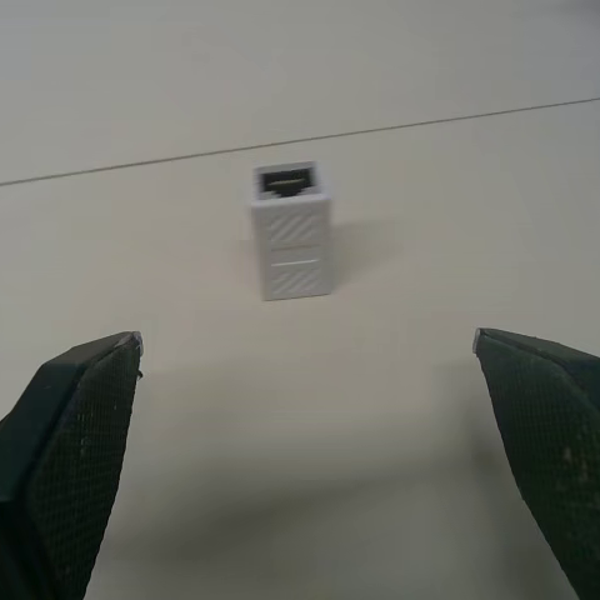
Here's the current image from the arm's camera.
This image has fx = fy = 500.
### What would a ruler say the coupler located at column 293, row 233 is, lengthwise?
Around 0.038 meters, longest side.

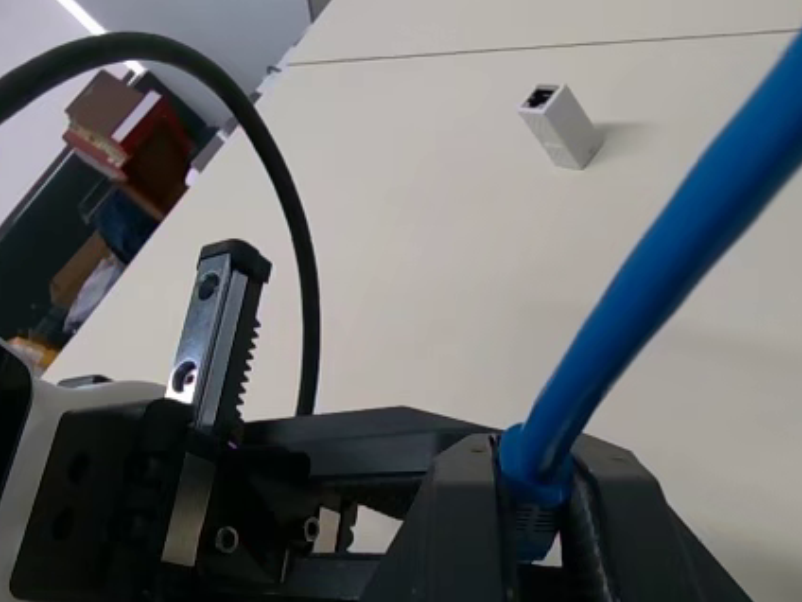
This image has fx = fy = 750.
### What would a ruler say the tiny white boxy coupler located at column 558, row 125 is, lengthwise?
Around 0.040 meters, longest side.

